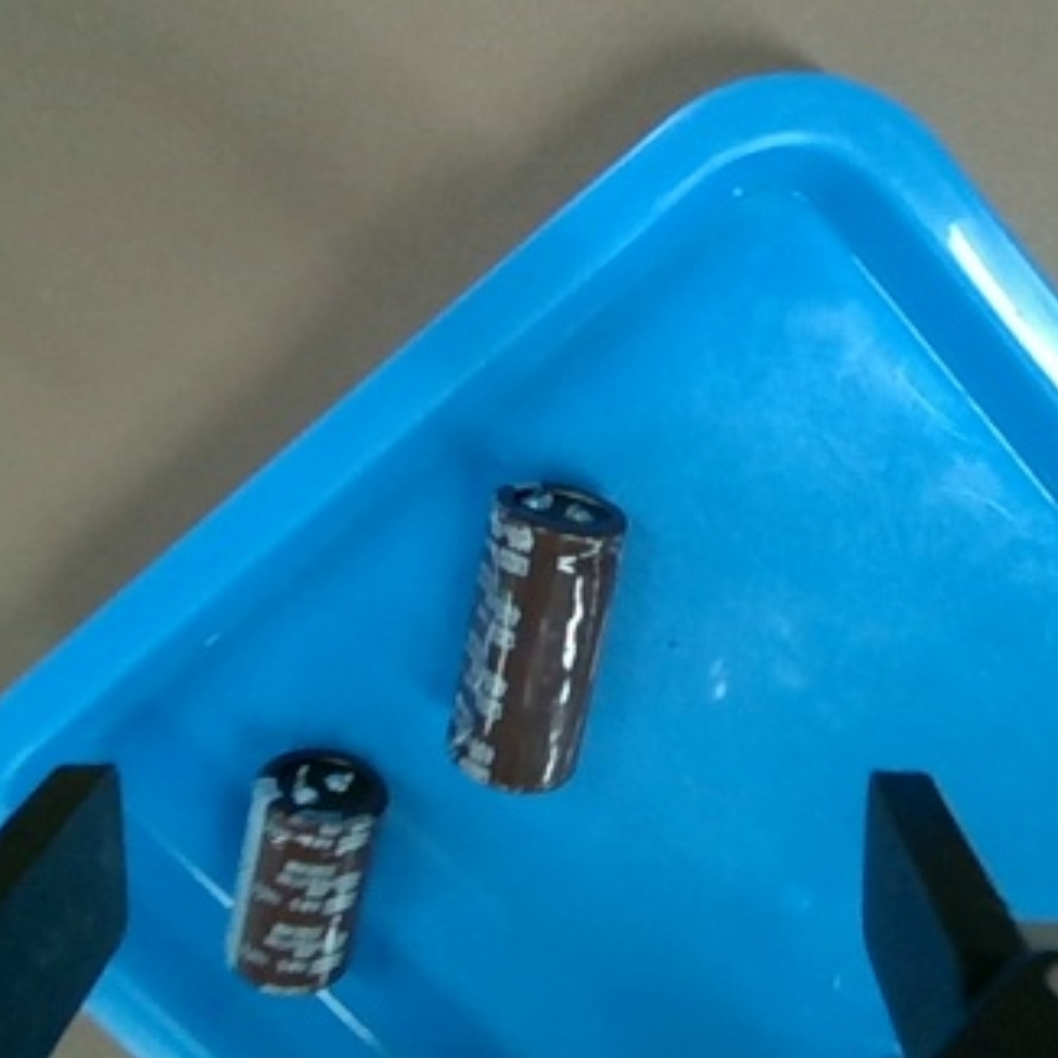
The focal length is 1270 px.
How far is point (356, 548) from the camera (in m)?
0.288
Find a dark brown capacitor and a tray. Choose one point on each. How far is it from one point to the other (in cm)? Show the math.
Dark brown capacitor: at (551, 551), depth ≈ 25.7 cm
Tray: at (929, 551), depth ≈ 28.7 cm
Offset across the image ≈ 8.5 cm
Depth offset = 28.7 - 25.7 = 3.0 cm
Straight-line distance = √(offset across the image² + depth offset²) = √(8.5² + 3.0²) = 9.0 cm
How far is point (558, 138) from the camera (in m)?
0.270
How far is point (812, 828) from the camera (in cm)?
30.2
